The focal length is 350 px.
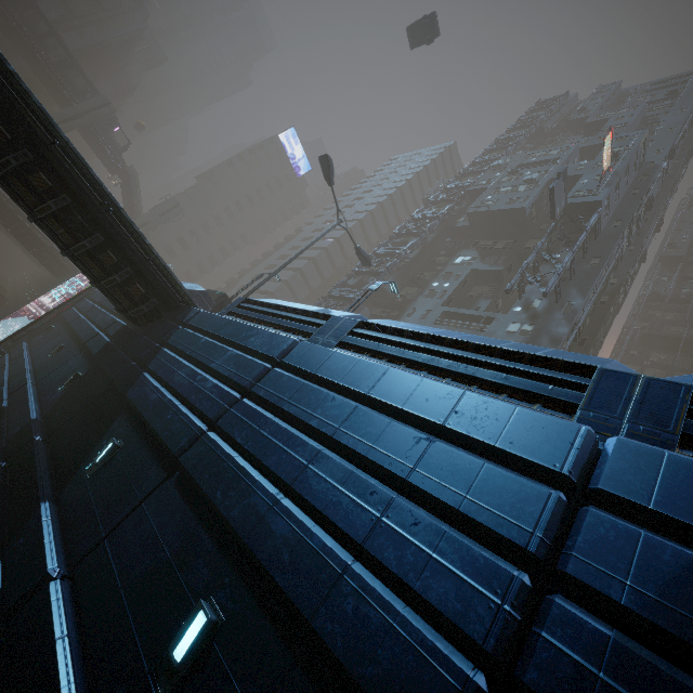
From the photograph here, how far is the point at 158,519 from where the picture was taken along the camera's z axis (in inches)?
236

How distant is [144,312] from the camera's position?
42.6 ft

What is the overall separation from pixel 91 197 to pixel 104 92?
81966 mm

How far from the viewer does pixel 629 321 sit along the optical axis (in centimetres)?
5606

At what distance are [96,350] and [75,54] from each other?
2774 inches

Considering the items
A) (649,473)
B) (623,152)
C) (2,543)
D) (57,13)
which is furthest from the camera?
(57,13)

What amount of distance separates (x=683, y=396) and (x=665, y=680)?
3.19 meters

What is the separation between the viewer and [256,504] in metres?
5.15

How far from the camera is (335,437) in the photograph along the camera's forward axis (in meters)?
5.51

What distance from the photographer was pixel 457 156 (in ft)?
242

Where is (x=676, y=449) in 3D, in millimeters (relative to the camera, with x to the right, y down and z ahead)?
(3778, 1185, 3971)

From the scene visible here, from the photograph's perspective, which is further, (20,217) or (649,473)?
(20,217)

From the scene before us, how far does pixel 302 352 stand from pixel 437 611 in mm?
5357

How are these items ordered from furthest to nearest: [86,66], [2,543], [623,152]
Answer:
1. [86,66]
2. [623,152]
3. [2,543]

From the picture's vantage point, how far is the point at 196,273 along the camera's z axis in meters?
71.9

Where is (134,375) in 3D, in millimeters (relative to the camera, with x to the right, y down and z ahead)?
(-6396, 867, 10469)

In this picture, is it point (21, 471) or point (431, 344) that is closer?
point (431, 344)

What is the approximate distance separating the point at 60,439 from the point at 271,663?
30.8 feet

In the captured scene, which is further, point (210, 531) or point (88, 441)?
point (88, 441)

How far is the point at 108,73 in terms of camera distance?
67.3 metres

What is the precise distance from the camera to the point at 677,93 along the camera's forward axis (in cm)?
4609

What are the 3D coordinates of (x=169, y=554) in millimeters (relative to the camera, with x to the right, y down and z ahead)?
(-2728, 3212, 5340)

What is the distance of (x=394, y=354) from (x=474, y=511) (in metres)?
3.70
